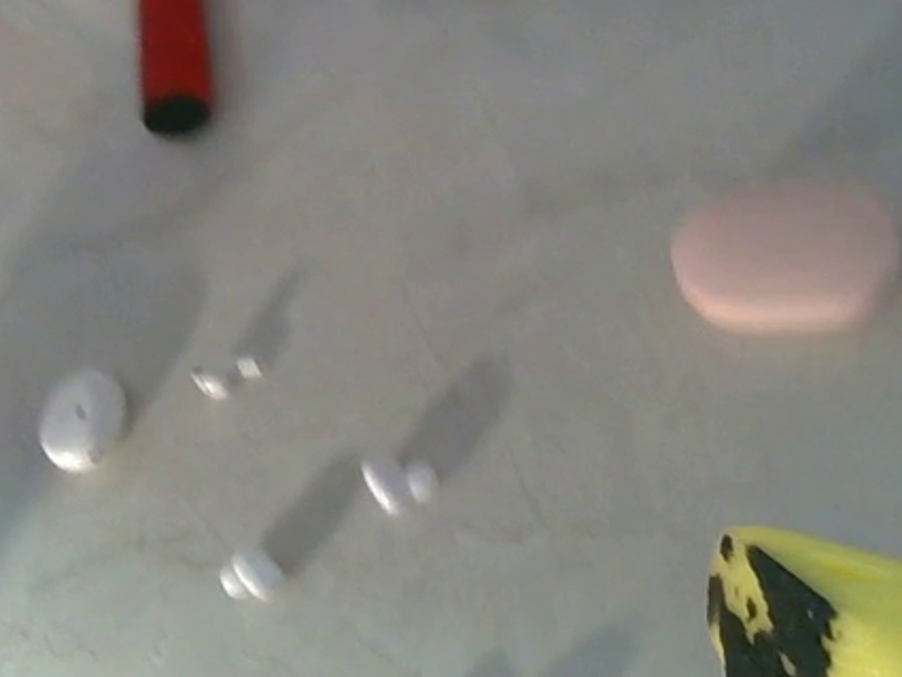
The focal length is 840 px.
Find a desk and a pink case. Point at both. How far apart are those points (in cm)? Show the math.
Desk: pixel (552, 66), depth ~ 35.1 cm
Pink case: pixel (784, 257), depth ~ 23.7 cm
Offset in the image plane ~ 8.8 cm
Depth offset = 35.1 - 23.7 = 11.4 cm
Total distance = sqrt(offset in the image plane**2 + depth offset**2) = sqrt(8.8**2 + 11.4**2) = 14.4 cm
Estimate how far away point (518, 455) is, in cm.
28.5
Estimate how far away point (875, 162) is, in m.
0.259
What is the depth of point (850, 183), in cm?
26.0
